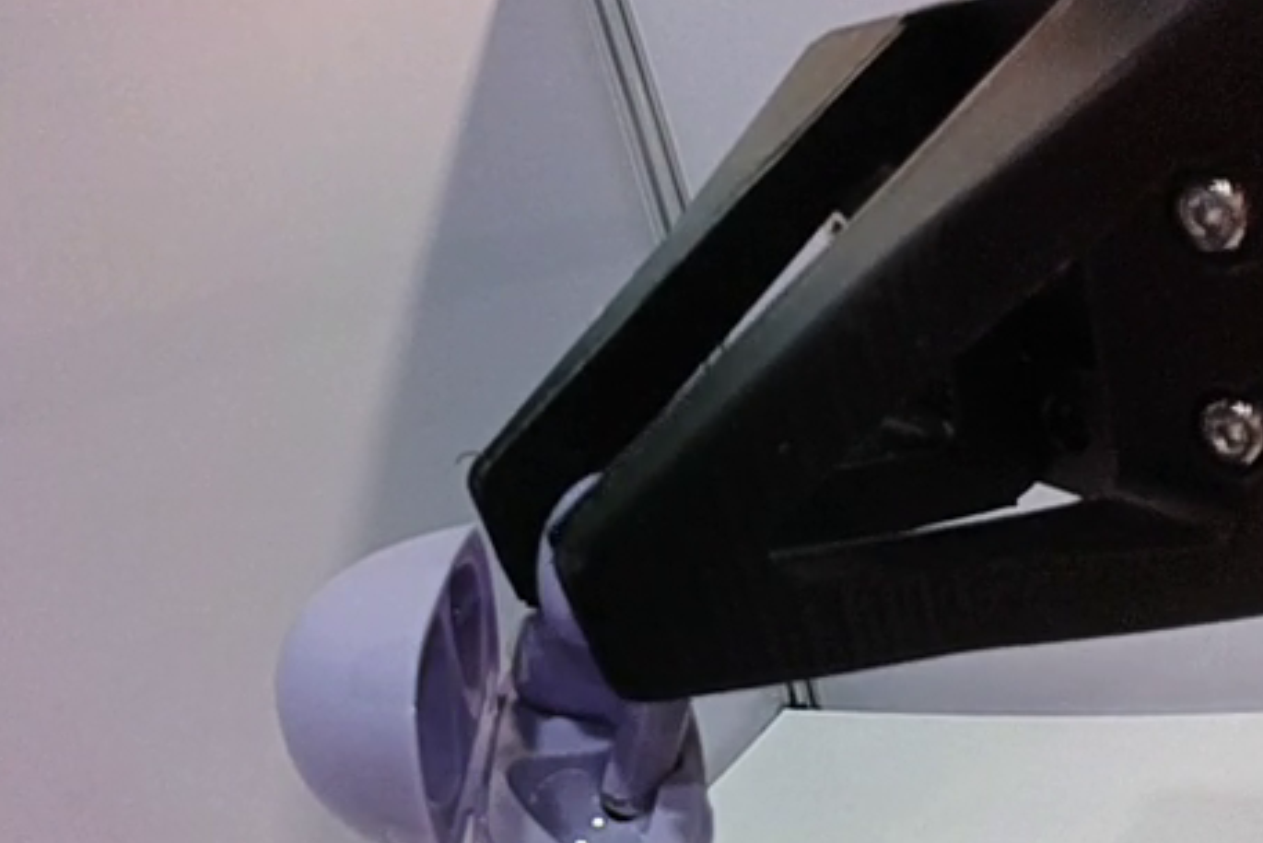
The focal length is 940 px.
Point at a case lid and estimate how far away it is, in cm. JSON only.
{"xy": [388, 659], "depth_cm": 7.8}
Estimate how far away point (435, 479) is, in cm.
64.8
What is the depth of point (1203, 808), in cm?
53.5
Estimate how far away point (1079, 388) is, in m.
0.085
